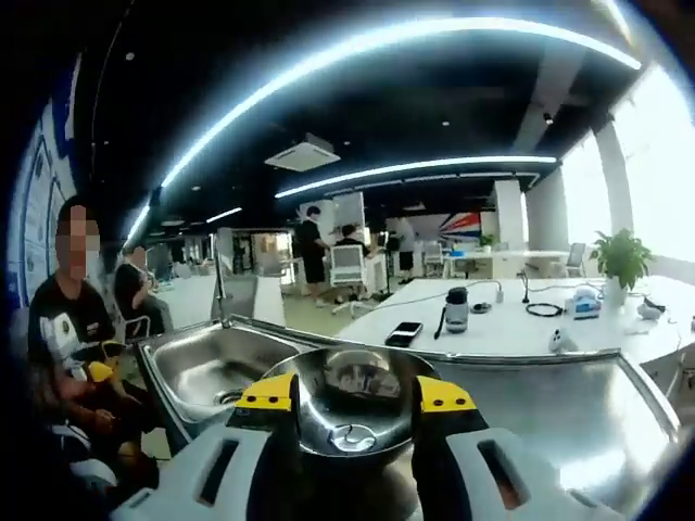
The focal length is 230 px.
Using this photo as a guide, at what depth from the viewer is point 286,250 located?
4.924 meters

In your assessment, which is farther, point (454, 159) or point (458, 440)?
point (454, 159)

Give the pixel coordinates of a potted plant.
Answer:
[621, 261]

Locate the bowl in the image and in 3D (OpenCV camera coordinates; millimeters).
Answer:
[353, 418], at (-8, 185, 235)

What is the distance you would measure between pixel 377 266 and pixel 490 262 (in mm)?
2012

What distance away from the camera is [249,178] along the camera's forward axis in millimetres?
3930

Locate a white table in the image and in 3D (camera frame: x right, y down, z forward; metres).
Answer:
(500, 326), at (0.441, 0.188, 0.610)

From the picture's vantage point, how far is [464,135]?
3.043 metres

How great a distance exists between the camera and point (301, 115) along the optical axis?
242.9 centimetres

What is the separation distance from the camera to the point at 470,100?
2126 millimetres

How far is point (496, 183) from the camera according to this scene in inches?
167.88

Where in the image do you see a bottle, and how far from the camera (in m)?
(456,309), 0.617 m

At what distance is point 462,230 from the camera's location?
190.66 inches

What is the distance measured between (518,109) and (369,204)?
3752 millimetres

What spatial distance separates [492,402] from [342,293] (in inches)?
142.38

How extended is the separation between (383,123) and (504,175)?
316.3 centimetres

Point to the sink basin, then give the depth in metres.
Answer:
[212,369], 0.548 metres

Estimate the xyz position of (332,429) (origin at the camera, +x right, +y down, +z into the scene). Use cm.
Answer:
(-3.2, 19.2, 22.0)

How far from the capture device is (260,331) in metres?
0.634

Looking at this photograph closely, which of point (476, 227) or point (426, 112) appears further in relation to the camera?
point (476, 227)

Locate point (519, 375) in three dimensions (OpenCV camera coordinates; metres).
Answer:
(0.274, 0.187, 0.291)

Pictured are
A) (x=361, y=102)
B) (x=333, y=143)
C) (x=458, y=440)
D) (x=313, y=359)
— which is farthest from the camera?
(x=333, y=143)

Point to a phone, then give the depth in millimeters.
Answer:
[404,333], 642 millimeters
